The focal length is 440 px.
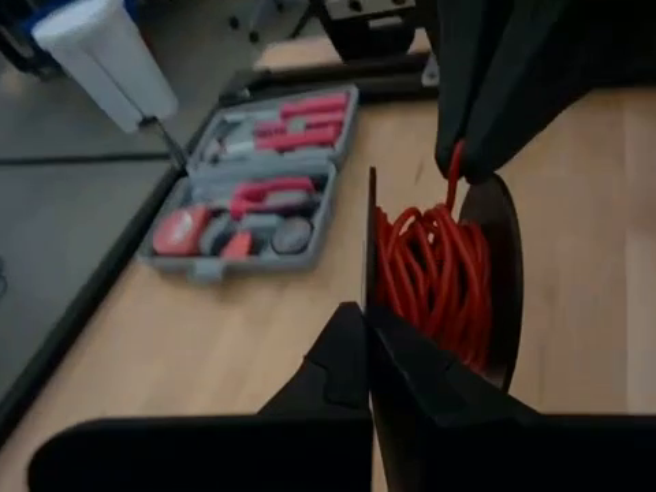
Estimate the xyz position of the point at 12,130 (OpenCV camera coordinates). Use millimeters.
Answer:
(-2284, -837, 3201)

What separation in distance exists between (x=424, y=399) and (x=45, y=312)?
2100 millimetres

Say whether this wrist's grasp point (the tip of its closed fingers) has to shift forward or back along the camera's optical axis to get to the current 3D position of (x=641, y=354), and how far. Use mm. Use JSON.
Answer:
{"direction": "forward", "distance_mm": 159}

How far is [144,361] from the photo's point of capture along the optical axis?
0.402 meters

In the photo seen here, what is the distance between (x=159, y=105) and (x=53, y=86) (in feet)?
5.421

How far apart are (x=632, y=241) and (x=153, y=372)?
39.8 cm

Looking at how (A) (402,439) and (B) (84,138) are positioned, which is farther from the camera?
(B) (84,138)

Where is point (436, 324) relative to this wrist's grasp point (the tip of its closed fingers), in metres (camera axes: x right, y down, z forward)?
(0.017, 0.000, 0.005)

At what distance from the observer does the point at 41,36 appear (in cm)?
209.7

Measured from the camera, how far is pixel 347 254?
398 mm

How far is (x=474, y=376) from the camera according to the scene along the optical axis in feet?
0.228

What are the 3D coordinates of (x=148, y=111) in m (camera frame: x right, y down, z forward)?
(-1.000, -0.749, 2.467)

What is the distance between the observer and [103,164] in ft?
7.919

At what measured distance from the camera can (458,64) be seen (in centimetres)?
11.9

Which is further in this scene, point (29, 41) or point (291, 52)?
point (29, 41)

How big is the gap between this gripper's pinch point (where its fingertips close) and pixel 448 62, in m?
0.075

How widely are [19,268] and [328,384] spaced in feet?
8.086

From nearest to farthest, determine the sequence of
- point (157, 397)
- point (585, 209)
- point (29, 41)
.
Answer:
point (585, 209), point (157, 397), point (29, 41)

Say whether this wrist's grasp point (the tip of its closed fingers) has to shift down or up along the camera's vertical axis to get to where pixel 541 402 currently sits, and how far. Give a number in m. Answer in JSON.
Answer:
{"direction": "down", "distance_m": 0.077}

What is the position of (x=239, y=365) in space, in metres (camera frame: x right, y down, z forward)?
(-0.073, 0.099, 0.365)

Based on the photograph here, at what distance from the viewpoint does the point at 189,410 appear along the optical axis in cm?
35.4

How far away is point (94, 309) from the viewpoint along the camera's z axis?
46.6 cm

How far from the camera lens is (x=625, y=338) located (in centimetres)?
27.7

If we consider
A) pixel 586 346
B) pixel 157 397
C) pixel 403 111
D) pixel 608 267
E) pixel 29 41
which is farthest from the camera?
pixel 29 41

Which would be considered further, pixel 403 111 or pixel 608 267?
pixel 403 111

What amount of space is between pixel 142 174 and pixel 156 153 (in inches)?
5.96

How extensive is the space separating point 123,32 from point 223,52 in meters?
0.736
